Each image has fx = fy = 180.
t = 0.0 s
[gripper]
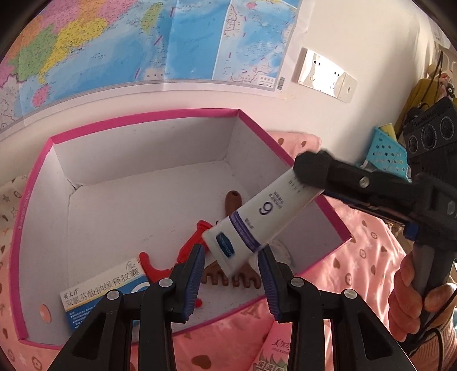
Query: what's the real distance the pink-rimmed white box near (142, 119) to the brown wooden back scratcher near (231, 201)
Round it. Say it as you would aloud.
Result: seventeen centimetres
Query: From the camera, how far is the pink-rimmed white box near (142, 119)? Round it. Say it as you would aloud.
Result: twenty-one centimetres
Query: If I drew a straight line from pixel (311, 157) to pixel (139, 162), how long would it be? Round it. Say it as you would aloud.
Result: twenty-five centimetres
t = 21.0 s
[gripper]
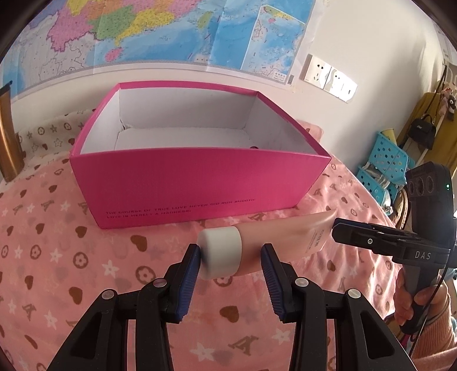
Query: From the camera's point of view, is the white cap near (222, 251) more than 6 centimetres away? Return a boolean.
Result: true
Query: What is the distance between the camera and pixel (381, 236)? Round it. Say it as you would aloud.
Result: eleven centimetres
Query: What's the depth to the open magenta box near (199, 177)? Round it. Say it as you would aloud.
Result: seventeen centimetres
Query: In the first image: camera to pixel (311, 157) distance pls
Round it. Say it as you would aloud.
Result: eight centimetres
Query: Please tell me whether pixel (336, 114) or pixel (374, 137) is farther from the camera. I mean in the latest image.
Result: pixel (374, 137)
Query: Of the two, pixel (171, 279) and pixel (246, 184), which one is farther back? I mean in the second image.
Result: pixel (246, 184)
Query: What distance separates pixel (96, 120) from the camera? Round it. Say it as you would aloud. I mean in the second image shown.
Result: seventeen centimetres
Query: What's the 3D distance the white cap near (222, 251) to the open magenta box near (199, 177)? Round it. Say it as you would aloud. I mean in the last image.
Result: eight centimetres
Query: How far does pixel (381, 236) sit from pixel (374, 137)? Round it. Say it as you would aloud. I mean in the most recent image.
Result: eighty-seven centimetres
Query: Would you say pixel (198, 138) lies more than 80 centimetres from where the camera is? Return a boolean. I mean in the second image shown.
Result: false
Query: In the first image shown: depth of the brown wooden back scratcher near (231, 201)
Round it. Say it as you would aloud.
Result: twenty-six centimetres
